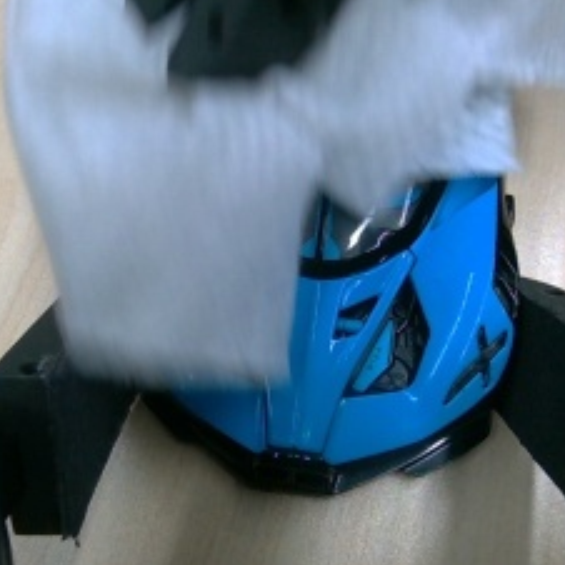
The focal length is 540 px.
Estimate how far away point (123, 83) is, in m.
0.072
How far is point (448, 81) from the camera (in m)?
0.078
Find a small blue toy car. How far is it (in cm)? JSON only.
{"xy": [401, 343], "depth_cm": 8.0}
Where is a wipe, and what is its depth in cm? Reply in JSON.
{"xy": [178, 168], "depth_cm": 7.3}
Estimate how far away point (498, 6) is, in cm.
7.8
